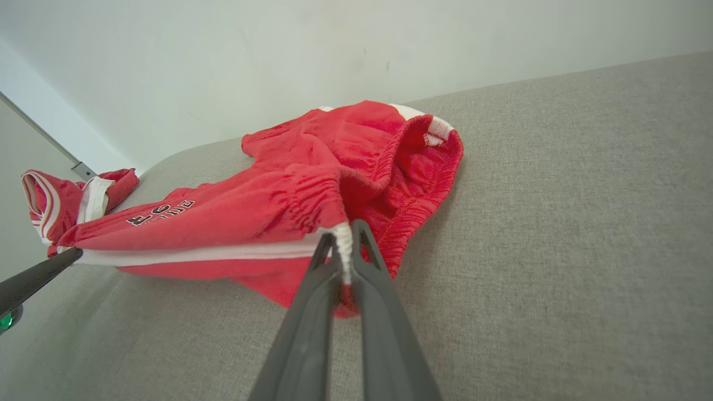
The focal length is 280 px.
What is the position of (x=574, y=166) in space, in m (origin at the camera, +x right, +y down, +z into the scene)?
(0.143, -0.036, 0.178)

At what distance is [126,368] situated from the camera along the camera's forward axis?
0.208 meters

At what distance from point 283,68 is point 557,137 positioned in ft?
1.740

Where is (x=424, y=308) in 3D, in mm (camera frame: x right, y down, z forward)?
(37, 48, 152)

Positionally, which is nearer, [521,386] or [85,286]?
[521,386]

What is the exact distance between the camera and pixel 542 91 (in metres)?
0.256

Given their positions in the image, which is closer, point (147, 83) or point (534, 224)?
point (534, 224)

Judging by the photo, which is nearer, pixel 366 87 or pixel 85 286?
pixel 85 286

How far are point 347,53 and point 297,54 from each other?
0.351ft

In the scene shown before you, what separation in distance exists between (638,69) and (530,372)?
11.63 inches

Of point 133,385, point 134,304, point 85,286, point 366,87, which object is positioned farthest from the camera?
point 366,87

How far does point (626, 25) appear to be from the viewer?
341 millimetres

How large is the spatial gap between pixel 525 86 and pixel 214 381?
369 mm

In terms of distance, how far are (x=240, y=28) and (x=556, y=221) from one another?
2.078 ft

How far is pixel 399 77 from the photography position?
19.52 inches

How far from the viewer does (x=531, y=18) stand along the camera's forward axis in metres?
0.375

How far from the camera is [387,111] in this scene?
9.65 inches

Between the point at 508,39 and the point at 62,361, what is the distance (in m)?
0.671

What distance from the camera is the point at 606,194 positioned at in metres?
0.157

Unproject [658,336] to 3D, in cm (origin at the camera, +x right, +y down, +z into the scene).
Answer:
(12.6, 4.8, 10.8)

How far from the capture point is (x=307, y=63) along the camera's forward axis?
53.7 centimetres

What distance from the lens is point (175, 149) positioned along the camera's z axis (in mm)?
897

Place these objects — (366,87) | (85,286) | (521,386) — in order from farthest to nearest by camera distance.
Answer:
(366,87), (85,286), (521,386)
